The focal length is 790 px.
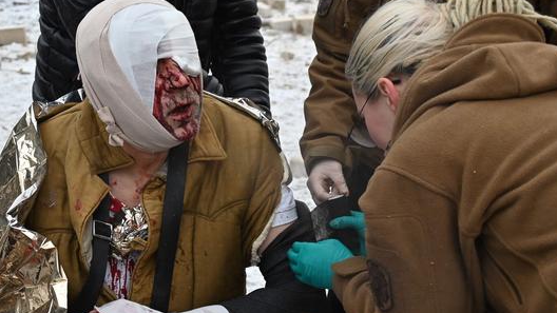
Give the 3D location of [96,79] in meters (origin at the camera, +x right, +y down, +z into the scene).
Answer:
(-0.42, -0.18, 1.84)

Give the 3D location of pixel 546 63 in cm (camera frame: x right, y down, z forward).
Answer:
(50, -17, 147)

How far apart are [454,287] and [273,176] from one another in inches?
27.4

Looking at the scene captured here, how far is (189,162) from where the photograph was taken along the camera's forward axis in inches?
79.5

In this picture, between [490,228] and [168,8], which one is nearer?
[490,228]

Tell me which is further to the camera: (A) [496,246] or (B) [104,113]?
(B) [104,113]

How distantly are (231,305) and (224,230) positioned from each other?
19 cm

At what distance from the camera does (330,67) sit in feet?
8.68

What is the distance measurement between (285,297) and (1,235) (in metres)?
0.73

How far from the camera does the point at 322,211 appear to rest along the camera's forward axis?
7.54 feet

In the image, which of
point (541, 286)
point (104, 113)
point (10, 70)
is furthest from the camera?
point (10, 70)

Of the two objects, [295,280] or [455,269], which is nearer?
[455,269]

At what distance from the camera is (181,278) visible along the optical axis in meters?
2.05

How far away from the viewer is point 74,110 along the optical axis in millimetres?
2083

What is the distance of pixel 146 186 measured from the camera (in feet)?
6.68

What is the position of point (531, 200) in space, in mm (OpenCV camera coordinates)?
(449, 79, 1415)

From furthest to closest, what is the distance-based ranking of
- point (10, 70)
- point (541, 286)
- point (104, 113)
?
point (10, 70) > point (104, 113) > point (541, 286)

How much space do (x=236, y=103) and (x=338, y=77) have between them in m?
0.57

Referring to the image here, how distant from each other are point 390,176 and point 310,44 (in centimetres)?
634

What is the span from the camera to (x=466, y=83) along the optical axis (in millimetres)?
1482

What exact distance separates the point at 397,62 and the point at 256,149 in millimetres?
511

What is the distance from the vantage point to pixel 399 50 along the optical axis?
176 cm

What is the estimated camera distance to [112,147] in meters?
1.99
